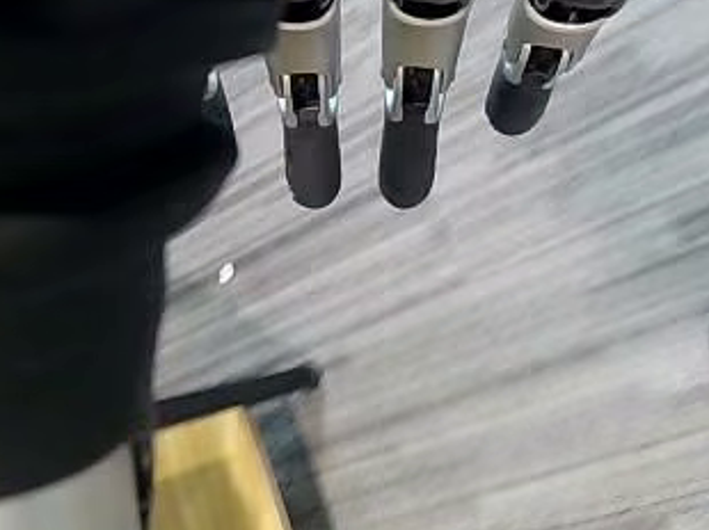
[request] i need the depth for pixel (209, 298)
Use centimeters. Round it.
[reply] roughly 75 centimeters
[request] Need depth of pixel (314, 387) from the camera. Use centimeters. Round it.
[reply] roughly 69 centimeters
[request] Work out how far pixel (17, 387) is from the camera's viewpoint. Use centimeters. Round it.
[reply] roughly 6 centimeters
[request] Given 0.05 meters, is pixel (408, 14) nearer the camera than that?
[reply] no
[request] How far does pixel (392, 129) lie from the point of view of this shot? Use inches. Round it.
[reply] roughly 7 inches
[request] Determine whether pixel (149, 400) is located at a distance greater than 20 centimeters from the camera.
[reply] no
